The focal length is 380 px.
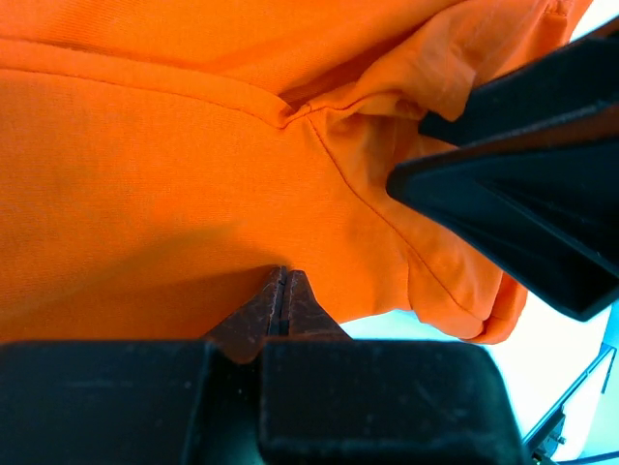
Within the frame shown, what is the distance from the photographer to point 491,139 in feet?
0.388

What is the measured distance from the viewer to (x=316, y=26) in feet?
0.420

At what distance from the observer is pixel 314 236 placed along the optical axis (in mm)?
154

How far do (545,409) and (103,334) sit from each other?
533mm

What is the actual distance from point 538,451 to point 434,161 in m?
0.495

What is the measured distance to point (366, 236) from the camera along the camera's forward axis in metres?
0.167

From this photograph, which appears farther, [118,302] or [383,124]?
[383,124]

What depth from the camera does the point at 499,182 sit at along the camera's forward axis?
11.9 centimetres

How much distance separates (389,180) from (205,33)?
0.263ft

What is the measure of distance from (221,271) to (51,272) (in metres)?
0.051

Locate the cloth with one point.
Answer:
(145, 165)

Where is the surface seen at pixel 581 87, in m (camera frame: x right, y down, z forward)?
(0.103, -0.055, 0.139)

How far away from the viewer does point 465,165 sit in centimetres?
12.1

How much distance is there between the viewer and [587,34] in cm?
13.2

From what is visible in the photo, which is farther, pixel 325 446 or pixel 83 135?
pixel 83 135

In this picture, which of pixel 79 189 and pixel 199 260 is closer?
pixel 79 189

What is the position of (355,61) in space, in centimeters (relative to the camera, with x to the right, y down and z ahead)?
(2.0, -6.7, 14.5)

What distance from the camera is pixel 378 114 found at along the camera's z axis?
0.145 metres
